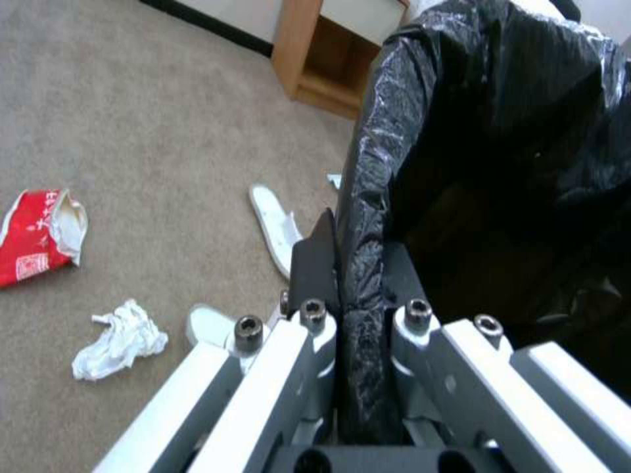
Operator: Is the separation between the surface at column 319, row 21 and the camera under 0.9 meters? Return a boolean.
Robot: false
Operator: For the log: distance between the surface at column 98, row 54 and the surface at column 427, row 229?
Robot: about 1.054 meters
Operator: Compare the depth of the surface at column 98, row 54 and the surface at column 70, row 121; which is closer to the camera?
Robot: the surface at column 70, row 121
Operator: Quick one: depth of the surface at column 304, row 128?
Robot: about 1.216 meters
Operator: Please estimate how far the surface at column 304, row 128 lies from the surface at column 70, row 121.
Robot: about 0.731 meters
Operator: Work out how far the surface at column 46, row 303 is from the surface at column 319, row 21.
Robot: about 1.121 meters
